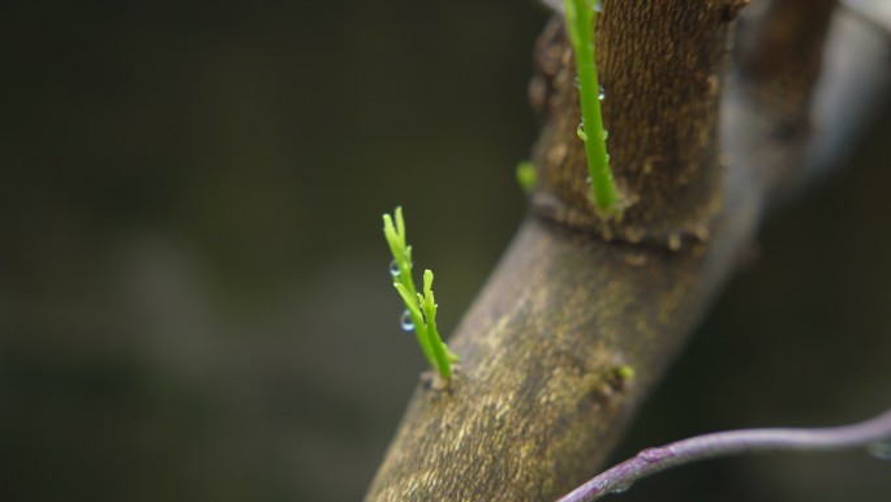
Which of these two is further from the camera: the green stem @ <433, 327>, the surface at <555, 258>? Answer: It's the surface at <555, 258>.
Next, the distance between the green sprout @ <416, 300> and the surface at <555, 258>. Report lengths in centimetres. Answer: Straight line: 4.5 centimetres.
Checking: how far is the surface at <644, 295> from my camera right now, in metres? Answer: Looks like 0.198 metres.
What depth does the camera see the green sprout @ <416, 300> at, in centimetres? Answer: It's 16.2 centimetres away.
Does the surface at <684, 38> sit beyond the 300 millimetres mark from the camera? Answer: no
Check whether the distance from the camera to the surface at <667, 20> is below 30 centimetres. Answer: yes
